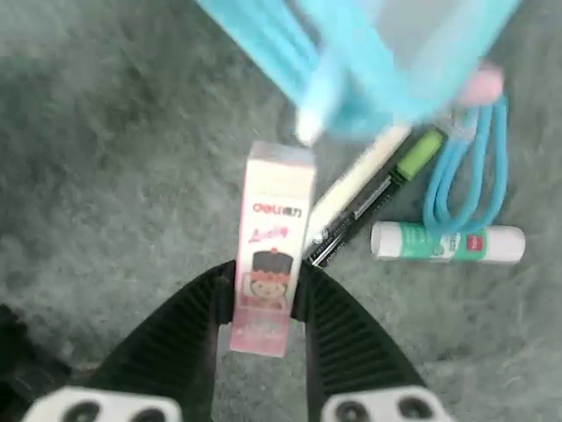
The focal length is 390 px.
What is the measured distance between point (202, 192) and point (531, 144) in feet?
0.603

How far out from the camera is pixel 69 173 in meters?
0.214

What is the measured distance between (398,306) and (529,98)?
0.139m

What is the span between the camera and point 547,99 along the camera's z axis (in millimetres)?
212

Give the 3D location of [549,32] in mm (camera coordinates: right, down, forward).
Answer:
(133, -91, 201)

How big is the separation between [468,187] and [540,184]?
0.042m

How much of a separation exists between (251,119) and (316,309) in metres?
0.127

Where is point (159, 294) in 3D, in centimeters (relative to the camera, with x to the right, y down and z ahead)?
(-7.9, 5.0, 24.0)

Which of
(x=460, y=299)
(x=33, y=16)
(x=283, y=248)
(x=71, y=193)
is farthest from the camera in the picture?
(x=460, y=299)

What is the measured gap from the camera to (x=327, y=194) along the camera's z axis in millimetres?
218

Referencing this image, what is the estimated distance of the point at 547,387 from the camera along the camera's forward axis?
27.7cm

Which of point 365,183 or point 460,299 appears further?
point 460,299

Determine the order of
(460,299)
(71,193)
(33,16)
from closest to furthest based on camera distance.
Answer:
1. (33,16)
2. (71,193)
3. (460,299)

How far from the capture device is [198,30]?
19.4 centimetres

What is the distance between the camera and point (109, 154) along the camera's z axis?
212mm

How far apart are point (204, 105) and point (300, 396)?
0.198 meters

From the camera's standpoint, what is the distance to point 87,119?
20.5 cm

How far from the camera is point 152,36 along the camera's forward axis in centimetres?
19.4

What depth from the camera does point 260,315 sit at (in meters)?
0.127

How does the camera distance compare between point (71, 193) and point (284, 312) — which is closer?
point (284, 312)

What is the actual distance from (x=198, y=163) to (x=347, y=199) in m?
0.084

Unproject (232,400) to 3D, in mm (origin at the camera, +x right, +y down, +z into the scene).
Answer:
(-39, 127, 268)

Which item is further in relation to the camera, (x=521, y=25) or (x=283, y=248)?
(x=521, y=25)
